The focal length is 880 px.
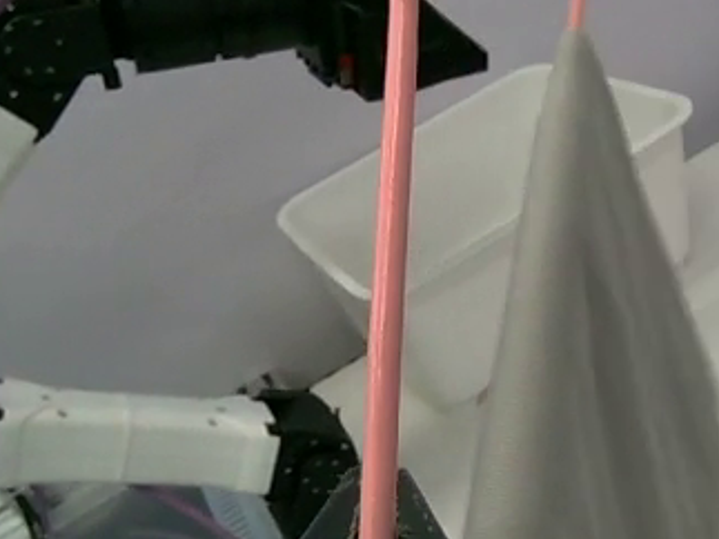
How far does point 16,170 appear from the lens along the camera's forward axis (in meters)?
0.50

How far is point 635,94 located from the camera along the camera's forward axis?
826mm

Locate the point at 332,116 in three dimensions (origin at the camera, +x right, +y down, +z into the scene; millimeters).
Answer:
(-26, -155, 918)

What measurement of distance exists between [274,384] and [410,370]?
25.1 cm

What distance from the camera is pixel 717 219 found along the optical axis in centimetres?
89.4

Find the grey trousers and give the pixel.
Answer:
[602, 373]

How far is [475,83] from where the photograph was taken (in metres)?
0.97

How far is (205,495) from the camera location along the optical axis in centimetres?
82.5

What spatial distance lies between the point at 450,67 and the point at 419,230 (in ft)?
1.50

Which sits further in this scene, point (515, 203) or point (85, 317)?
point (515, 203)

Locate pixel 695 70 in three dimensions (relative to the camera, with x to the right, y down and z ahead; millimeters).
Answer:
(411, -242, 1072)

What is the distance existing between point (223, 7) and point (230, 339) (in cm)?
51.0

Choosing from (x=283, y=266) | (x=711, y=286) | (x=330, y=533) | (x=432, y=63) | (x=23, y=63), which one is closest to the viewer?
(x=330, y=533)

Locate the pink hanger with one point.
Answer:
(390, 145)

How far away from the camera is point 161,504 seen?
853 mm

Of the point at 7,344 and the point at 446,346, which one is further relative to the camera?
the point at 7,344

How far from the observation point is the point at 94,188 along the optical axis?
0.85 meters

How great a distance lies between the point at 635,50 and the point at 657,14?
46 millimetres

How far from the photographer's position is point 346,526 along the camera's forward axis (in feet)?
0.36
